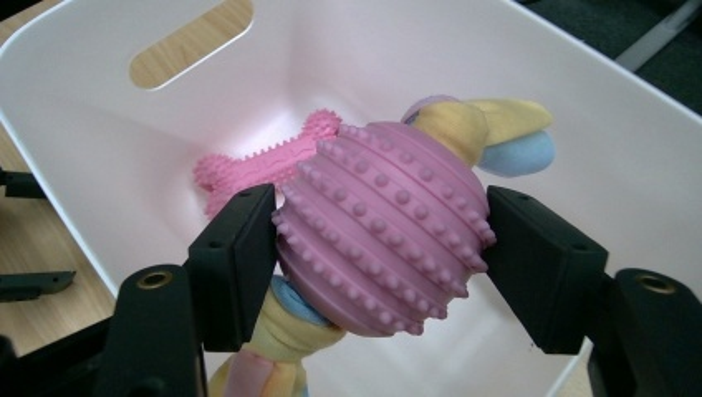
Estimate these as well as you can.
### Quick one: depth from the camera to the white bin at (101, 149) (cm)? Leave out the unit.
18.8

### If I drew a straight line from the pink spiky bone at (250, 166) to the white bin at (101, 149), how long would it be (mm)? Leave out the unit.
88

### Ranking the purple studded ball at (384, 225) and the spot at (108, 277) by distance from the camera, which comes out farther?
spot at (108, 277)

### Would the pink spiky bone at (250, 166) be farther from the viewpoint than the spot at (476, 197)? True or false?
True

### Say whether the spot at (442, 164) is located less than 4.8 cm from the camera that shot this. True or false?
False

